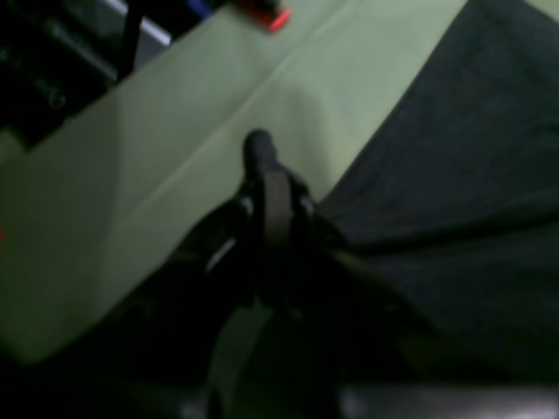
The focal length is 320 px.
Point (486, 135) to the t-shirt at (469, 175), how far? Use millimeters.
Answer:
The distance is about 57 millimeters.
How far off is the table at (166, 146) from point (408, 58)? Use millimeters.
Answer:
My estimate is 275 millimeters.
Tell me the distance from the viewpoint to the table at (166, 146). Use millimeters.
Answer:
The table at (166, 146) sits about 275 millimeters away.
